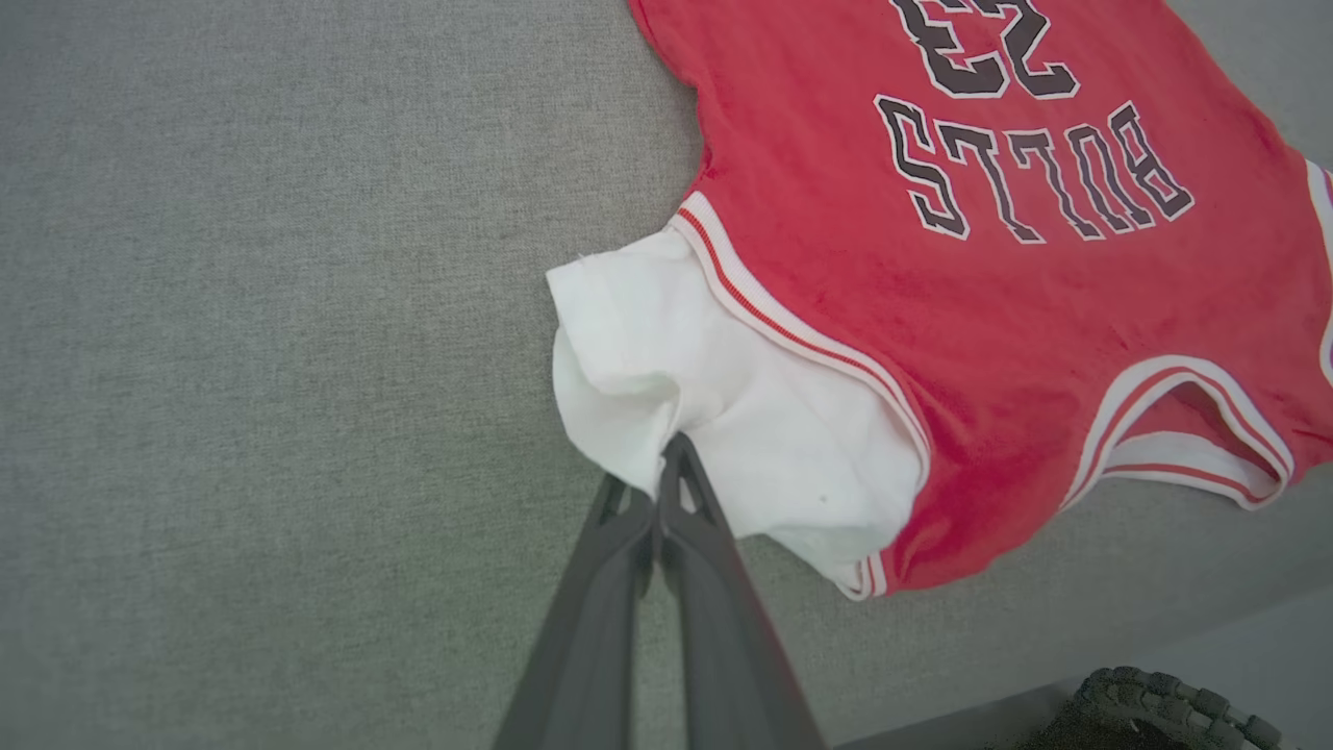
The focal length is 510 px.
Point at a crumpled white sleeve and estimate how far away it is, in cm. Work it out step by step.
Location: (730, 417)
Edge pixels: (547, 275), (881, 547)
Apparent size = √((881 − 547)² + (547 − 275)²) = 431 px
Actual size ≈ 12.1 cm
Depth = focal length × actual size ÷ apparent size = 510 × 12.1 ÷ 431 = 14.3 cm
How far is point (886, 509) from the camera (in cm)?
13.8
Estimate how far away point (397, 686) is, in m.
0.15
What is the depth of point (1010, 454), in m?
0.17
